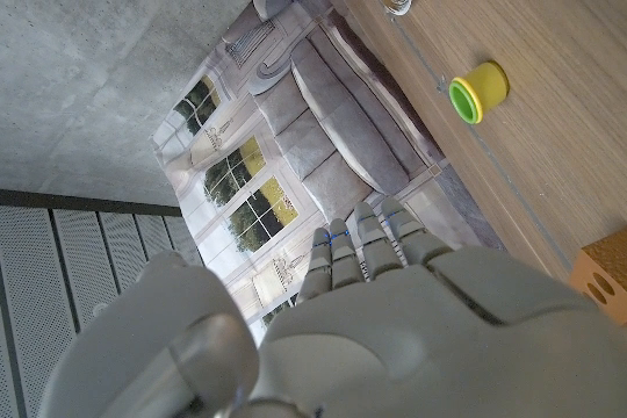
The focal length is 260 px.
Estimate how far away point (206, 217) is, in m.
0.954
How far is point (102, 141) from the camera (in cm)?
117.4
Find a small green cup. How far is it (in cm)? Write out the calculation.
Location: (476, 91)
Edges: (466, 75), (494, 107)
Size in pixels = sqrt((494 - 466)**2 + (107 - 75)**2) = 43 px
True size ~ 4.6 cm
Distance = focal length * true size / size in pixels = 260 * 4.6 / 43 = 27.8 cm
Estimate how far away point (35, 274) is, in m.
1.080
